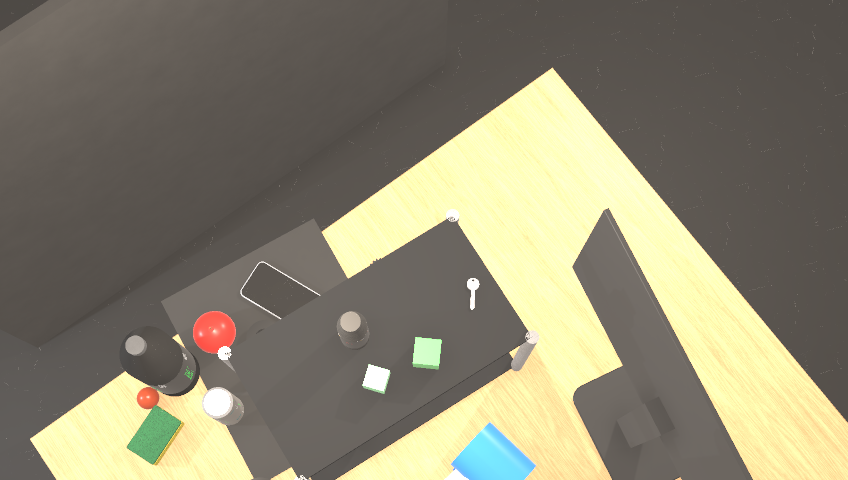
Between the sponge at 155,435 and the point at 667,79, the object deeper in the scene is the point at 667,79.
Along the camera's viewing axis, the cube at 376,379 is 5.8 feet out.
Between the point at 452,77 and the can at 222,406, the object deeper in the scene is the point at 452,77.
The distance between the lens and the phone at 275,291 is 7.0 feet.
